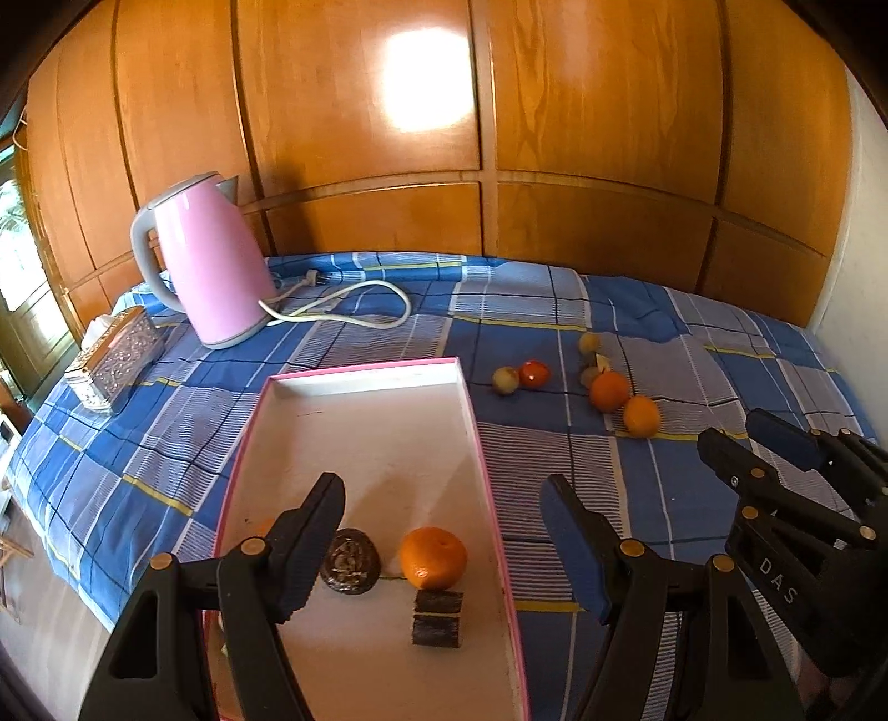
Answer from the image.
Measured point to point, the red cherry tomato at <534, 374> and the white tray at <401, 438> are fourteen centimetres apart.
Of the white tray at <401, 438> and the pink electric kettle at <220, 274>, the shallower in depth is the white tray.
